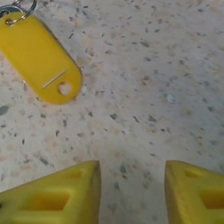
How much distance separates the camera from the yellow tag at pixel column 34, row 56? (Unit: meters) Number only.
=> 0.12
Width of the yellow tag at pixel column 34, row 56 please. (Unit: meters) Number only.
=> 0.02
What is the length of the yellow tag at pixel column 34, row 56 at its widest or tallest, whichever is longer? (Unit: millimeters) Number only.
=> 49
